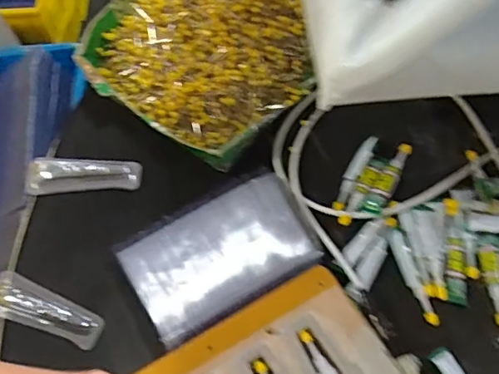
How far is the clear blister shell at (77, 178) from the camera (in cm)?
48.4
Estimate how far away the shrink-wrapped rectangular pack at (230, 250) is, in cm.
43.0
